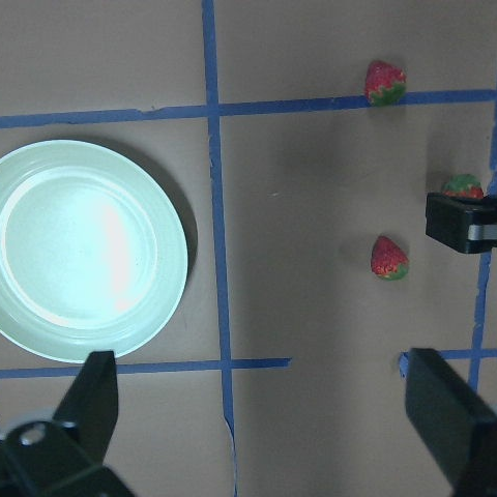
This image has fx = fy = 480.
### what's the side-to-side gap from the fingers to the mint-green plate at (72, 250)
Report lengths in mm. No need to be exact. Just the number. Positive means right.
-154

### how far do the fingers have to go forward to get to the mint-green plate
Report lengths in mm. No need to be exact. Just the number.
273

